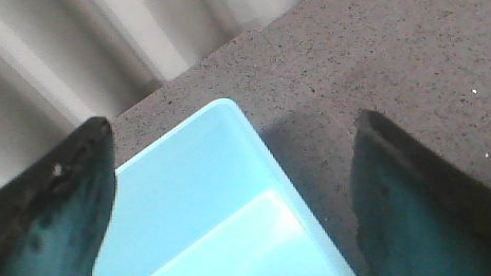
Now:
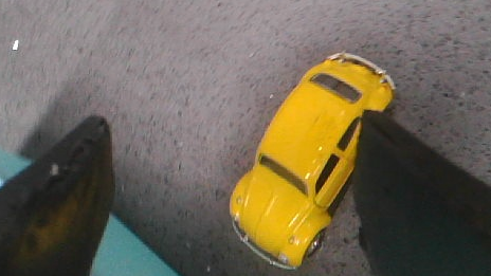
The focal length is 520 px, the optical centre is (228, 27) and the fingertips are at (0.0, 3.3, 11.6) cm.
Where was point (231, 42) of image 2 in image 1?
[467, 137]
